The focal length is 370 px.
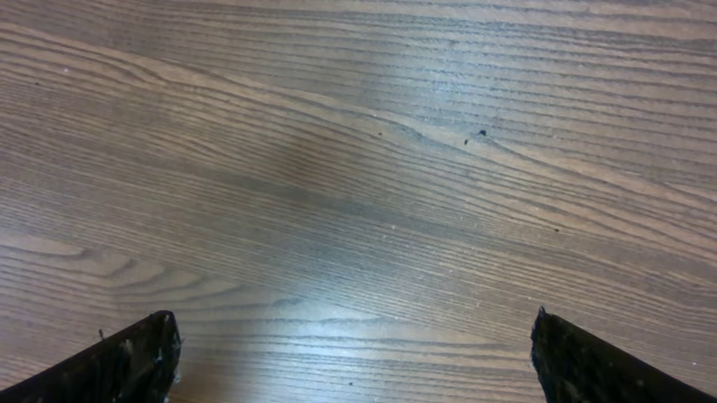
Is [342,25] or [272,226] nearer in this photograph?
[342,25]

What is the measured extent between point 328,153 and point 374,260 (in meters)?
0.094

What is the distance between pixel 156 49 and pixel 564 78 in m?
0.300

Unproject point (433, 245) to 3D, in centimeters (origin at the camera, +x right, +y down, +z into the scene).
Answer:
(5.9, 3.5, 29.4)

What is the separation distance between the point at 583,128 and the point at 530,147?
41 mm

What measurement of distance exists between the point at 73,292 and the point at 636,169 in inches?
18.67

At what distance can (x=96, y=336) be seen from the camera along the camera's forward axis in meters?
0.322

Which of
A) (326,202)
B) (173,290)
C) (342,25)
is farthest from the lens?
(173,290)

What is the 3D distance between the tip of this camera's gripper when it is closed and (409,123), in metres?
0.205

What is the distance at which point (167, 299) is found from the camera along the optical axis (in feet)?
1.022

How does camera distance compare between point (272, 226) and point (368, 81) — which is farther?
point (272, 226)

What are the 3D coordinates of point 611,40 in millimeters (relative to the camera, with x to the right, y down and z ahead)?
(179, -116, 257)

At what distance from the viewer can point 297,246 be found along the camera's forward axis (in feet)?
0.976

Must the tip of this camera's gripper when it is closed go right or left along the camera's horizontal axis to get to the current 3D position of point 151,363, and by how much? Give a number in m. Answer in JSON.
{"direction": "left", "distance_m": 0.047}

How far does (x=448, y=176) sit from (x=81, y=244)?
0.308m

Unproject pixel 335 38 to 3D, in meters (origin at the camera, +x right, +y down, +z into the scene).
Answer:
(-0.018, -0.119, 0.262)

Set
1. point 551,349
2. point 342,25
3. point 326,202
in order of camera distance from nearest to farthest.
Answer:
point 551,349 < point 342,25 < point 326,202

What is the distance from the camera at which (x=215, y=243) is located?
29.9 cm

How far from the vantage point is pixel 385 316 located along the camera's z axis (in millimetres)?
309

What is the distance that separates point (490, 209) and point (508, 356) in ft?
0.440

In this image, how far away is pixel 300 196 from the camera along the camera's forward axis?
0.288 meters

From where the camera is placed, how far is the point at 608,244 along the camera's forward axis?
0.952 feet

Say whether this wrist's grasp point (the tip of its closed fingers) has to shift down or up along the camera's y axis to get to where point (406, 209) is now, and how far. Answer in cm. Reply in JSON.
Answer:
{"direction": "up", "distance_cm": 2.8}

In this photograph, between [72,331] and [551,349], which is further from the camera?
[72,331]

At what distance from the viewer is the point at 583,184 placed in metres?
0.280

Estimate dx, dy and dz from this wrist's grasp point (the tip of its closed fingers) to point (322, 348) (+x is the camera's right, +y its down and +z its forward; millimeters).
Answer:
(-32, 94, 223)

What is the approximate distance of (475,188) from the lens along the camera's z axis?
283 mm
